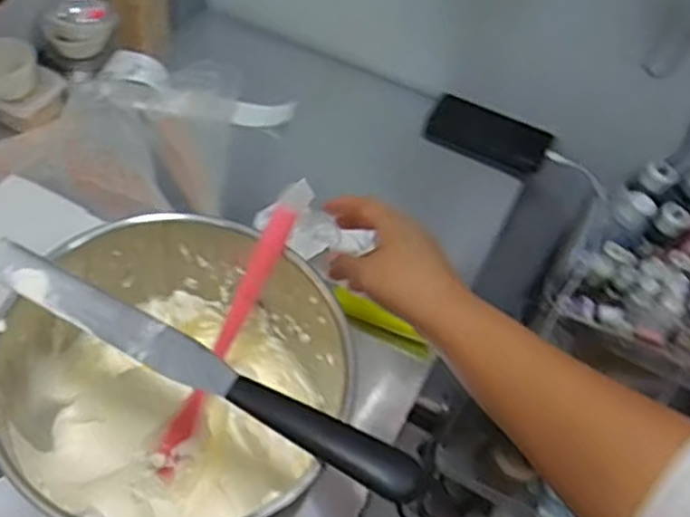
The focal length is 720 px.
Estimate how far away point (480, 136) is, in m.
0.893
